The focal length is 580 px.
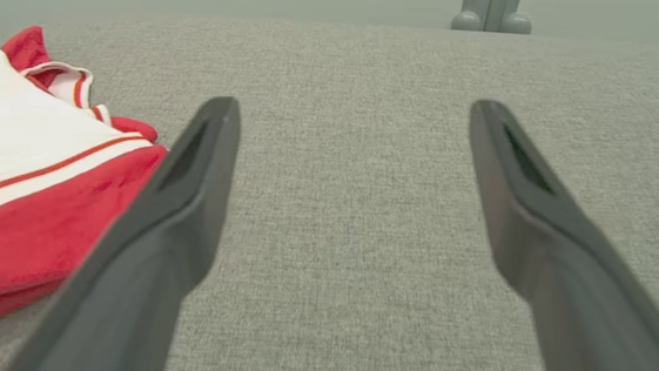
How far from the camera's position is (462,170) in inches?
11.18

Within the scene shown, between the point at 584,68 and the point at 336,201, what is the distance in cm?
21.8

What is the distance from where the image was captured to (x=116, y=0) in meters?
0.738

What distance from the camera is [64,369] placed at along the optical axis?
0.065m

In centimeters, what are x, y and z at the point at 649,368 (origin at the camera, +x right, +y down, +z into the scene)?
(3.6, 2.0, 6.7)

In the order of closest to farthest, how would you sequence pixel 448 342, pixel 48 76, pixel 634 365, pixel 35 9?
pixel 634 365, pixel 448 342, pixel 48 76, pixel 35 9

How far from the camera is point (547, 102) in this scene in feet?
1.103

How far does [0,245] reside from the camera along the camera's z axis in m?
0.210

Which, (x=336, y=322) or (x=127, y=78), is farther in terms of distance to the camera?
(x=127, y=78)

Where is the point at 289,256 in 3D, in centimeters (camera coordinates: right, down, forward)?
(-1.6, 2.8, 24.3)

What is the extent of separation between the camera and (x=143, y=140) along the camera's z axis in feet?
0.861

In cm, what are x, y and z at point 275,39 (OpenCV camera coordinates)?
(-3.7, -10.2, 39.2)

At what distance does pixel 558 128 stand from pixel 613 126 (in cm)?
3.4

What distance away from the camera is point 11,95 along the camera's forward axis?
0.865 ft

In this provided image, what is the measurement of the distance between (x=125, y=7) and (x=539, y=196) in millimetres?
762

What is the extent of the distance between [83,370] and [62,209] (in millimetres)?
177

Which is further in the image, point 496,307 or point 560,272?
point 496,307

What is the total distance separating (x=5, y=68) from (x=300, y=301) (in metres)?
0.179

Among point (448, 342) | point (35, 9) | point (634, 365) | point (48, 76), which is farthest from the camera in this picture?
point (35, 9)

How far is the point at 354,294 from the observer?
0.231m

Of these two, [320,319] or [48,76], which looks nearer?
[320,319]

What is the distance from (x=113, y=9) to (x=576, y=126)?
640mm

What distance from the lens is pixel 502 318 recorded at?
0.225 metres
